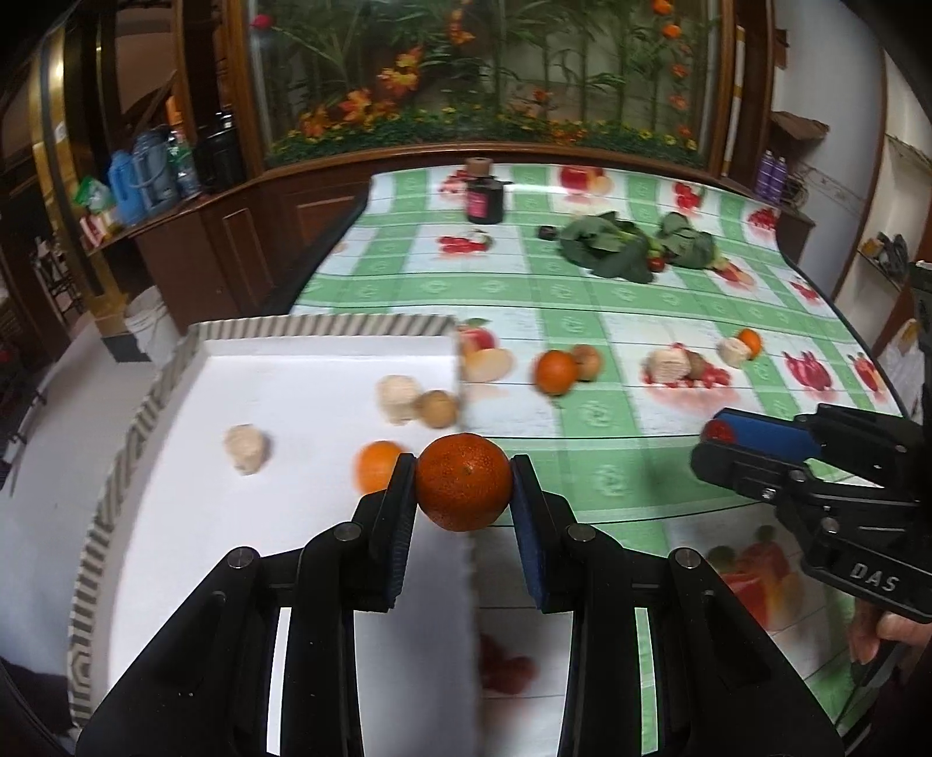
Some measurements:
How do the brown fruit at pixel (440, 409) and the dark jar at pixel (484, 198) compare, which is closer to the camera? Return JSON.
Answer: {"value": "brown fruit"}
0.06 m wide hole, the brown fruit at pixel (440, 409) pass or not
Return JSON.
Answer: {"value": true}
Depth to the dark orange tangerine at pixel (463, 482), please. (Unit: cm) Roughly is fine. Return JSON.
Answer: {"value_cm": 10}
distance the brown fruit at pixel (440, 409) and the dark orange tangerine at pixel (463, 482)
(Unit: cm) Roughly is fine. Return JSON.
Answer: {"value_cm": 11}
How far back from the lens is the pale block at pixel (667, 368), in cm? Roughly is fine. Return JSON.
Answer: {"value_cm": 24}
